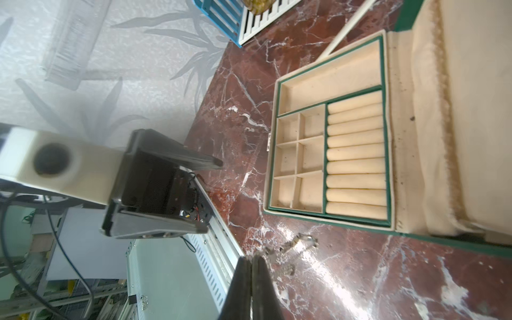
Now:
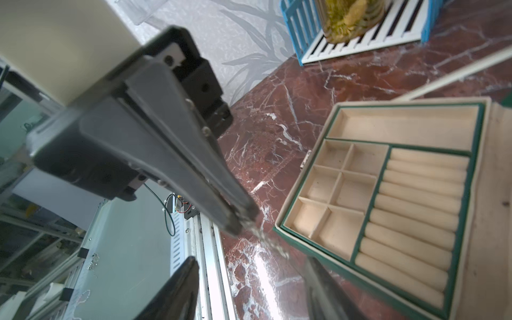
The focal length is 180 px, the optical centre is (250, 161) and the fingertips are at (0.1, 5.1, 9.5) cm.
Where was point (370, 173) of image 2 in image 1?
[318, 134]
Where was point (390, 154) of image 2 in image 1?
[327, 111]
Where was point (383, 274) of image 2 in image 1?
[346, 211]
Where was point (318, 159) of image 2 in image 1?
[278, 137]
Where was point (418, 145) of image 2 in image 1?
[346, 93]
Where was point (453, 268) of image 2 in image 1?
[388, 185]
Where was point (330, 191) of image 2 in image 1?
[295, 162]
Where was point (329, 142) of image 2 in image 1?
[281, 119]
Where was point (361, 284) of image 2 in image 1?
[335, 226]
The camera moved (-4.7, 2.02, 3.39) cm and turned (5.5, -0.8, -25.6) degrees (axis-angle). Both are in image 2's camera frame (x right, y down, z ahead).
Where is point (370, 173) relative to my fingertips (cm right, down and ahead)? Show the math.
In image 1: (318, 134)
Lens distortion: small
With the camera's turn undone = (318, 134) rotated by (-5.5, 0.8, 25.6) degrees = (322, 183)
Parallax in x = 322 - 370 = -48 px
Pixels from centre = 322 - 250 = 72 px
Depth = (focal length * move right - pixels from centre * move ahead) / parallax = (180 * (-4.7) - 72 * 3.39) / (-48) = (-846 - 244.08) / (-48) = -1090.08 / (-48) = 22.7 cm
Right of the camera = (x - centre x) * depth / focal length = (370 - 250) * 22.7 / 180 = 15.1 cm
Down from the camera = (y - centre y) * depth / focal length = (173 - 161) * 22.7 / 180 = 1.5 cm
From the fingertips = (right, down, depth) - fingertips = (15.1, 1.5, 22.7) - (0.1, 5.1, 9.5) = (15.0, -3.6, 13.2) cm
Is that point where the fingertips would close? no
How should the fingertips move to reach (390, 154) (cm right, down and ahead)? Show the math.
In image 1: (327, 111)
Lens distortion: small
With the camera's turn undone = (327, 111) rotated by (-5.5, 0.8, 25.6) degrees = (339, 167)
Parallax in x = 339 - 390 = -51 px
Pixels from centre = 339 - 250 = 89 px
Depth = (focal length * move right - pixels from centre * move ahead) / parallax = (180 * (-4.7) - 89 * 3.39) / (-51) = (-846 - 301.71) / (-51) = -1147.71 / (-51) = 22.5 cm
Right of the camera = (x - centre x) * depth / focal length = (390 - 250) * 22.5 / 180 = 17.5 cm
Down from the camera = (y - centre y) * depth / focal length = (154 - 161) * 22.5 / 180 = -0.9 cm
From the fingertips = (right, down, depth) - fingertips = (17.5, -0.9, 22.5) - (0.1, 5.1, 9.5) = (17.4, -6.0, 13.0) cm
Is that point where the fingertips would close? no
